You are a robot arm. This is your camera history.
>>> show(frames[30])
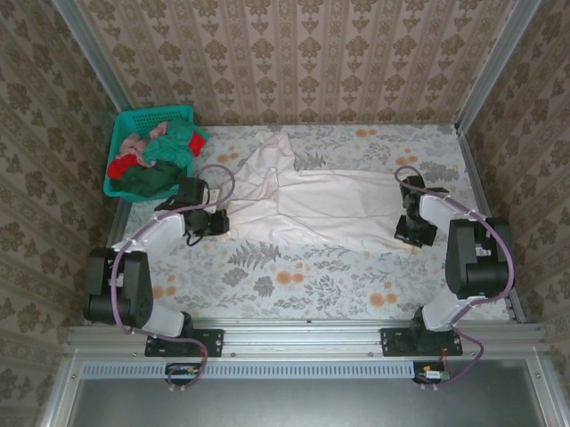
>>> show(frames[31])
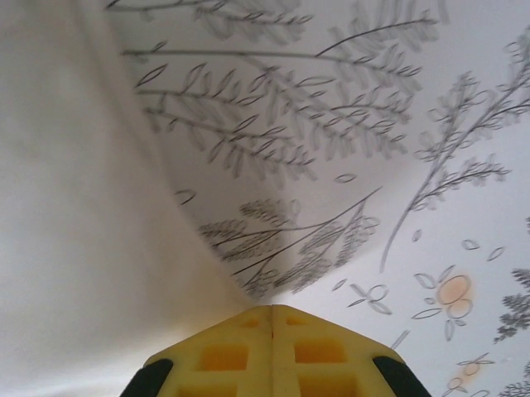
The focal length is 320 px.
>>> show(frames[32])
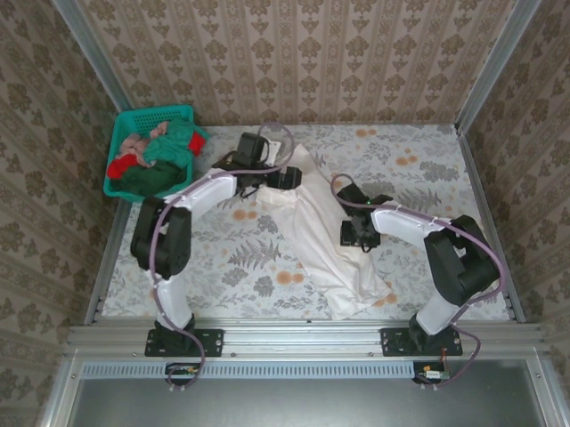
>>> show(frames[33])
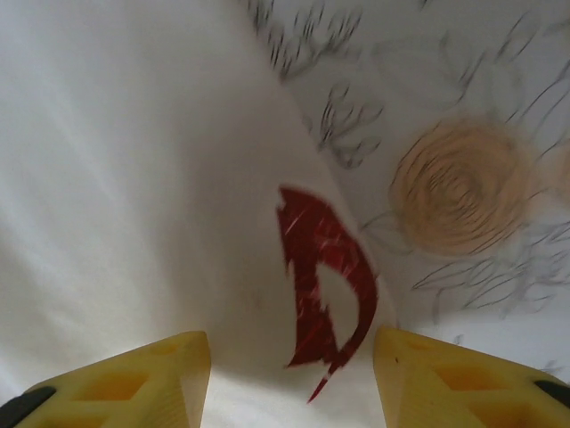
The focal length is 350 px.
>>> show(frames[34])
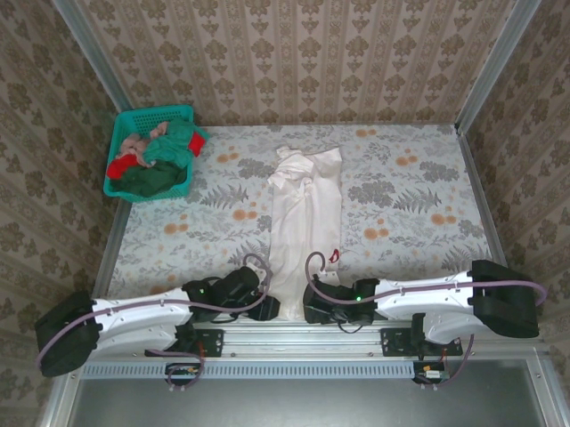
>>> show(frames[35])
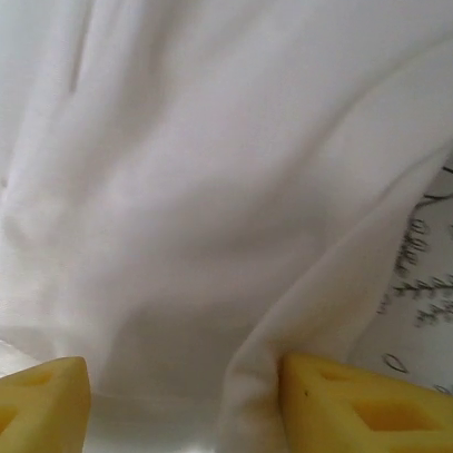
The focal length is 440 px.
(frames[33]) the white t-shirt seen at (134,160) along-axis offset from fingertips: 2 centimeters.
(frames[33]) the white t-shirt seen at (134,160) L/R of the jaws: Left.
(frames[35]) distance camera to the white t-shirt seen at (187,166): 9 centimeters.
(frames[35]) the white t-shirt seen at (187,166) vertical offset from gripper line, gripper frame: Up 4 centimeters.
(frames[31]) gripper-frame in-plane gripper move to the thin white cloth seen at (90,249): Left 5 centimeters and up 2 centimeters.
